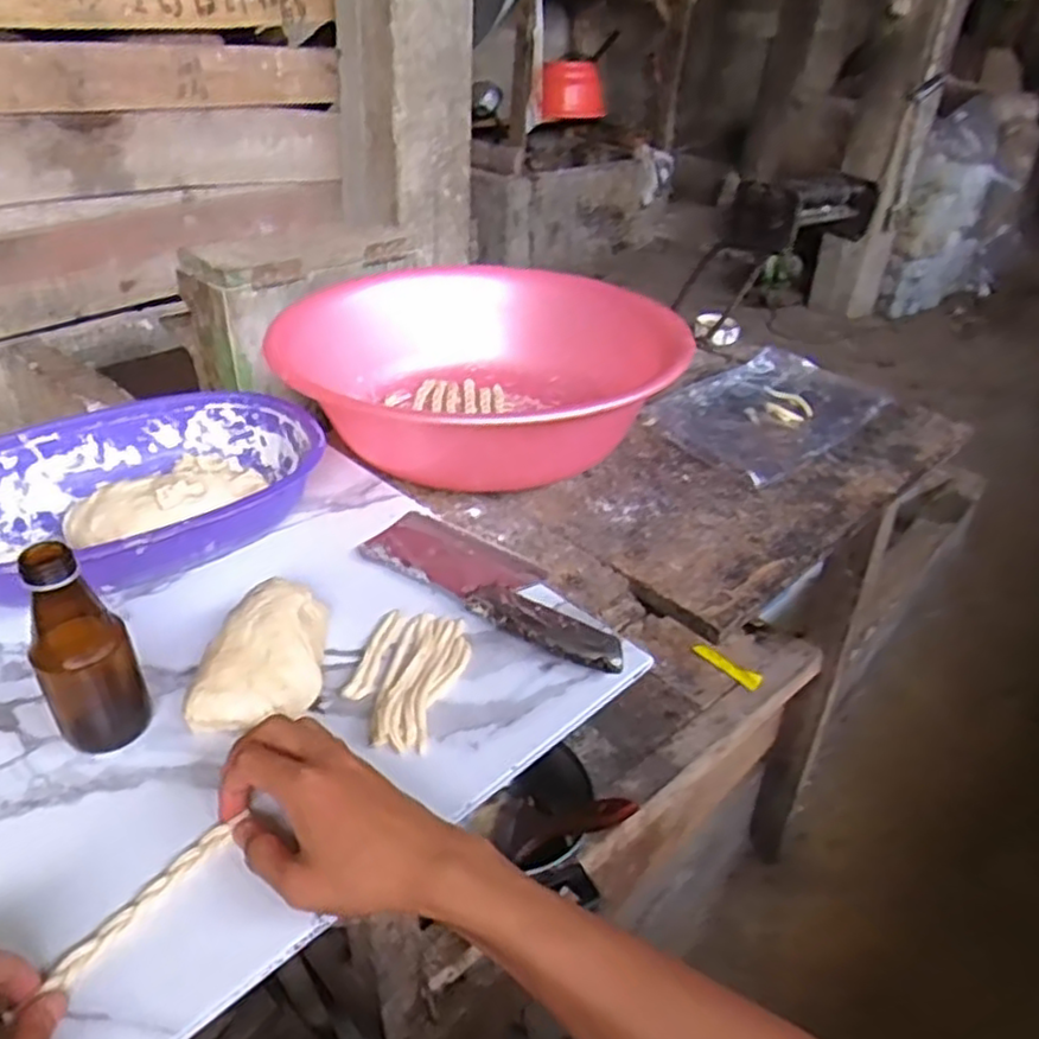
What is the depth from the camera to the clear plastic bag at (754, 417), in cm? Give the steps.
Opposite edges: (648, 419), (889, 400)
True size across the line of sight ≈ 27.8 cm
Apparent size = √((889 − 648)² + (419 − 400)²) = 242 px
Focal length ≈ 800 px
Distance from the camera = focal length × true size ÷ apparent size = 800 × 27.8 ÷ 242 = 91.9 cm
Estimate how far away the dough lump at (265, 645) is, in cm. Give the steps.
Opposite edges: (257, 585), (257, 725)
True size across the line of sight ≈ 9.3 cm
Apparent size = 725 − 585 = 140 px
Distance from the camera = focal length × true size ÷ apparent size = 800 × 9.3 ÷ 140 = 53.1 cm
